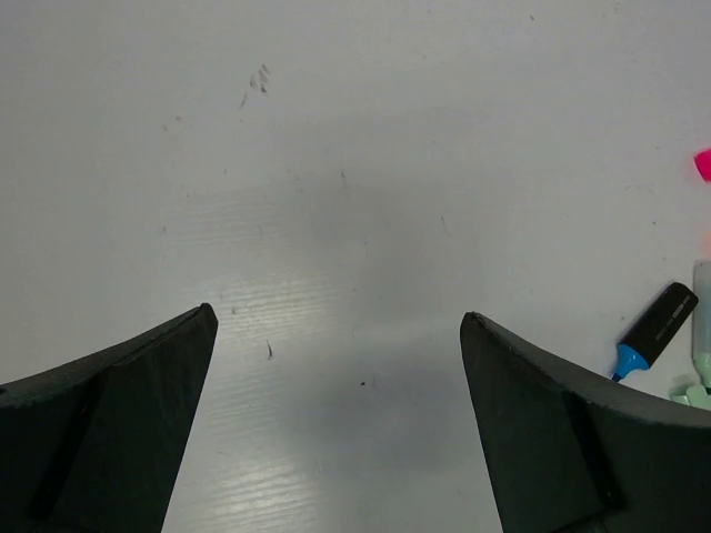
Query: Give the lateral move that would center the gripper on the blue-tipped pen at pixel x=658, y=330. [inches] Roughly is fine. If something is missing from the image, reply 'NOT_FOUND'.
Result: right by 9 inches
